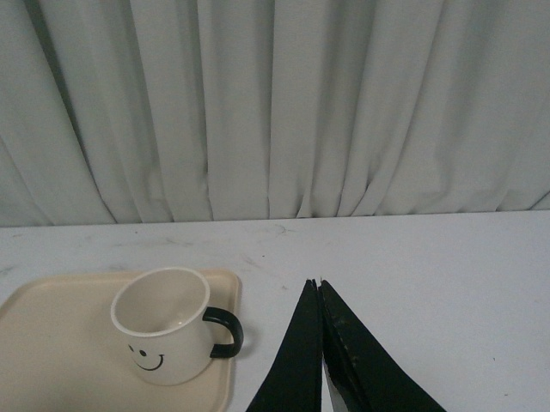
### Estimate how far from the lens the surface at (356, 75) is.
approx. 0.470 m

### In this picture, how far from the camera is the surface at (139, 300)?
approx. 0.365 m

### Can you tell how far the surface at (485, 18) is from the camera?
approx. 0.430 m

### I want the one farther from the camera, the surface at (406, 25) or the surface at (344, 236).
the surface at (344, 236)

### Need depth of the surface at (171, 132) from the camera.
approx. 0.500 m

